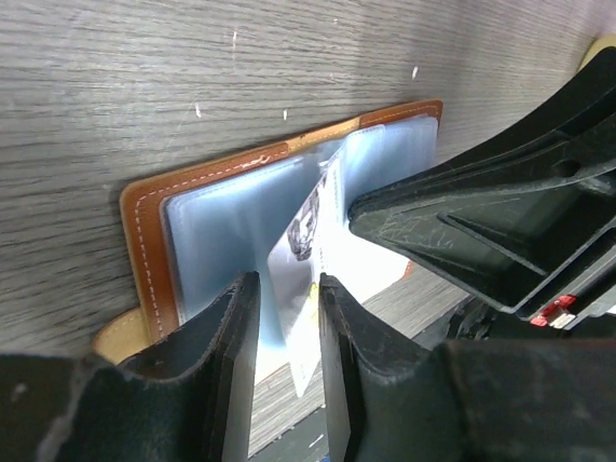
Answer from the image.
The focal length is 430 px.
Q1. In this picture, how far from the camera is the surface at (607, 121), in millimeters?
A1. about 149 millimeters

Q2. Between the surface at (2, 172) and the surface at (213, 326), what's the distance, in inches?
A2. about 2.2 inches

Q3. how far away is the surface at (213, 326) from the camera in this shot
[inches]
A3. about 3.6 inches

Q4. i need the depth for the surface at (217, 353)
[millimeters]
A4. about 78 millimeters

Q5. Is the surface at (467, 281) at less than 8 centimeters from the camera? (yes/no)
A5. no

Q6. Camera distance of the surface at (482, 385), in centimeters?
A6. about 3.3 centimeters

